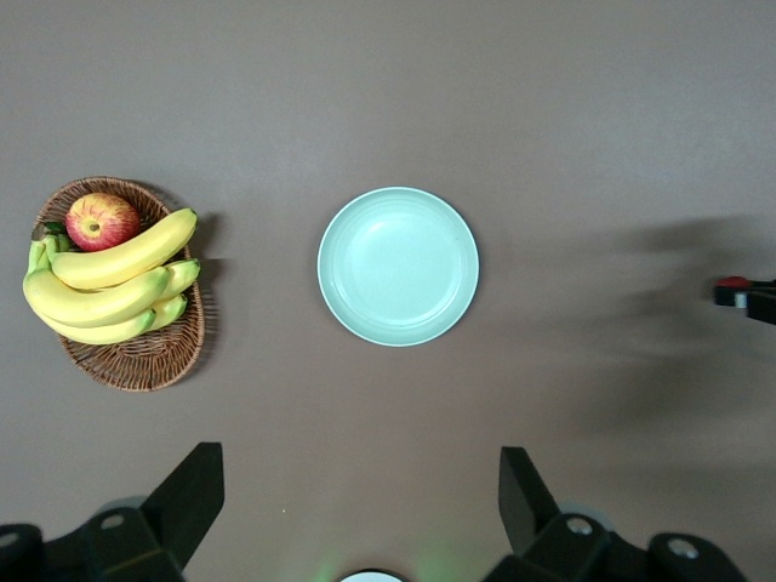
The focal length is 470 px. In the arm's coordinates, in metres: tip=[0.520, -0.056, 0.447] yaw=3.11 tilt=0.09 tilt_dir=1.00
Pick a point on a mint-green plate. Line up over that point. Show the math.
Mint-green plate: at (397, 254)
Where the gripper would land: (399, 287)
Gap right in the image ≈ -0.002 m
Gap up in the image ≈ 0.043 m
Image right, in the arm's axes = (cos(yaw), sin(yaw)) = (cos(3.11), sin(3.11)) = (-1.000, 0.032)
Image up, in the arm's axes = (-sin(yaw), cos(yaw)) = (-0.032, -1.000)
Move = gap right × image right + gap up × image up = -0.002 × (-1.000, 0.032) + 0.043 × (-0.032, -1.000) = (0.001, -0.043) m
New position = tip + move = (0.520, -0.056) + (0.001, -0.043) = (0.521, -0.099) m
Distance to move = √(0.001² + (-0.043)²) = 0.043 m
Lined up before moving (within 0.02 m)? 0.043 ≥ 0.02, so no
